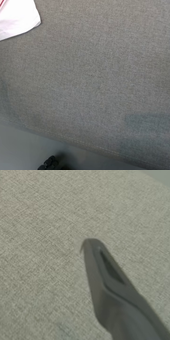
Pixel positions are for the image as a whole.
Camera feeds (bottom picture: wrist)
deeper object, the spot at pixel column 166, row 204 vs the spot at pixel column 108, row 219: the spot at pixel column 166, row 204
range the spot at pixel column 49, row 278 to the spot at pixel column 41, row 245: 2.2 centimetres
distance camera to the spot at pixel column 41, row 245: 16.4 centimetres
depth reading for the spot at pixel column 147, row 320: 7.7 centimetres
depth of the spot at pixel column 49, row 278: 15.2 centimetres
